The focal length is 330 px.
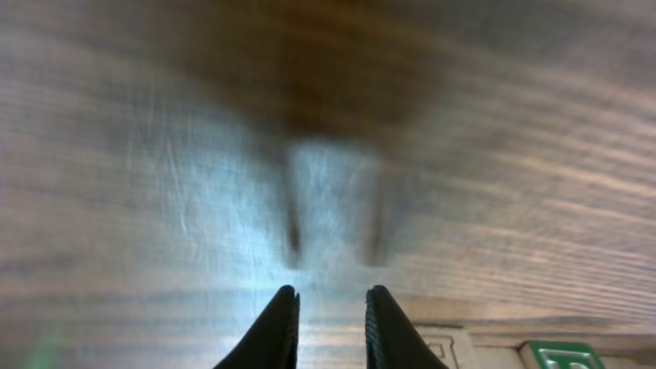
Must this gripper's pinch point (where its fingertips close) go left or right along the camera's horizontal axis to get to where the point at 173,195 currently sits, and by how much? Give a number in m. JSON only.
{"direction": "left", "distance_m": 0.038}

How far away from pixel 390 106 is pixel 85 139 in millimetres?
67

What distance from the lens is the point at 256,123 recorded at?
7.2cm

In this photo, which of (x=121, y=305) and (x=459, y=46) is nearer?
(x=459, y=46)

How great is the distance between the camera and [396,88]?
0.222 feet

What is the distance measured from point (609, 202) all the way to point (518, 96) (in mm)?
47

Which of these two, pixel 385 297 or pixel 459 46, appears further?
pixel 385 297

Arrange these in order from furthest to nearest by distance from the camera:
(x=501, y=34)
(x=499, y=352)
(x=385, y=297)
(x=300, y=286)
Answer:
(x=499, y=352)
(x=300, y=286)
(x=385, y=297)
(x=501, y=34)

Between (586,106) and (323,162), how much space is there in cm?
5.9

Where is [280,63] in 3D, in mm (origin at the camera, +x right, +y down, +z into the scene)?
(-9, -23, 64)

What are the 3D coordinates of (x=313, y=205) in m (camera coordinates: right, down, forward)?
(-0.004, 0.005, 0.087)

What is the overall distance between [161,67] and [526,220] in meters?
0.098

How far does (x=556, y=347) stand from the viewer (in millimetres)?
136

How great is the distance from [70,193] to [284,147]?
56mm

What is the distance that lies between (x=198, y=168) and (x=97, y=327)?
8.9 cm

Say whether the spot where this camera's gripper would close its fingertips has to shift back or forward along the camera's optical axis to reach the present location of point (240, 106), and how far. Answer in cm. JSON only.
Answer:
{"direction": "back", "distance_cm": 2.6}

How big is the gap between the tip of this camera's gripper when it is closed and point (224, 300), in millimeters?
39

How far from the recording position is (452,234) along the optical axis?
0.095m

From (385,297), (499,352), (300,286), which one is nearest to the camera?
(385,297)

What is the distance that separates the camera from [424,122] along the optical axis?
2.86 inches

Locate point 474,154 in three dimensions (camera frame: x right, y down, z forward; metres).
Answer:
(0.034, -0.007, 0.078)

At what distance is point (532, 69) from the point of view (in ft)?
0.216

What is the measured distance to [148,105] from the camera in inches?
2.69

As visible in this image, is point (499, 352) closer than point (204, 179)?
No

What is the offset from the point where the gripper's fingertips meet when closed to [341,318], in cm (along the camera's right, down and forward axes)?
(0.6, 1.5, 2.6)

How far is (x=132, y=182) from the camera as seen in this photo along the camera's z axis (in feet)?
0.265

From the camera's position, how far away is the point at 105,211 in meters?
0.086
